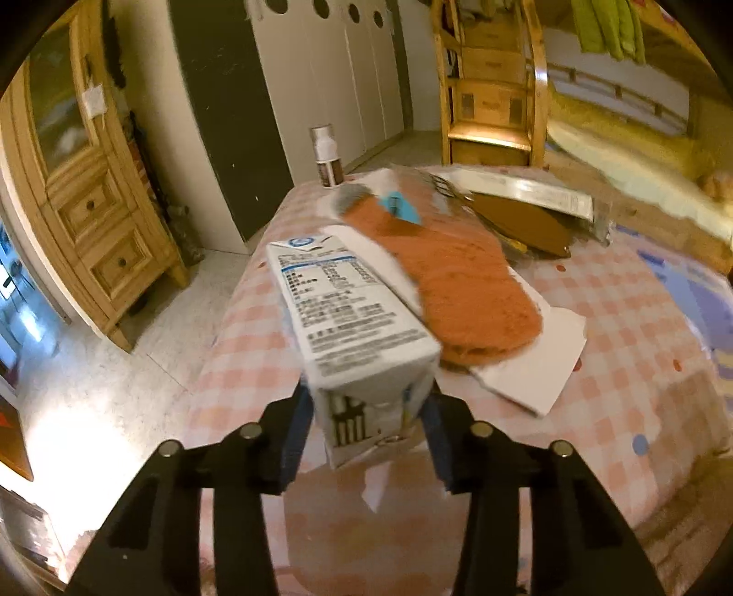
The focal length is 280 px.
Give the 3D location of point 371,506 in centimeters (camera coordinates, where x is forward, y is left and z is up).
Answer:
(11.0, -0.3, -9.3)

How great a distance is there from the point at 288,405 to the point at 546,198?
0.256 meters

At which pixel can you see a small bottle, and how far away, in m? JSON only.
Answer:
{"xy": [328, 156], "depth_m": 0.342}

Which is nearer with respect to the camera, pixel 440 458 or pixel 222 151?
pixel 440 458

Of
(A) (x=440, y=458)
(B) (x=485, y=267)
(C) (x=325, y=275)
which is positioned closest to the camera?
(A) (x=440, y=458)

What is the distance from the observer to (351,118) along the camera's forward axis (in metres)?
1.416

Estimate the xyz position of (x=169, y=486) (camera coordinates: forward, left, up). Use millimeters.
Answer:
(49, 51, -46)

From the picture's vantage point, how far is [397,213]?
0.540 ft

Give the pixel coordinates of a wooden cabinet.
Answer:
(78,184)

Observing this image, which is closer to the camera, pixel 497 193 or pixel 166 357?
pixel 497 193

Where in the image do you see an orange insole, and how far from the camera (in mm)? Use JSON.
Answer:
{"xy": [463, 284], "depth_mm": 150}

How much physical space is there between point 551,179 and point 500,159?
104.5 cm

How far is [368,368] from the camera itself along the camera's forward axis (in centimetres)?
7.8

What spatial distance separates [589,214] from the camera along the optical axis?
0.182 metres

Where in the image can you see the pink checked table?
[642,330]

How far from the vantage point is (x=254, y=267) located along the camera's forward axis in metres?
0.268

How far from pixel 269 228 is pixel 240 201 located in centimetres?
79.4

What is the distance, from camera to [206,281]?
3.363 feet

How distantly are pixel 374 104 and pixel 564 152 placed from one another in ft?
4.324

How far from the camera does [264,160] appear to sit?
3.247 feet

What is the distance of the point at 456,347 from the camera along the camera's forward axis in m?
0.136
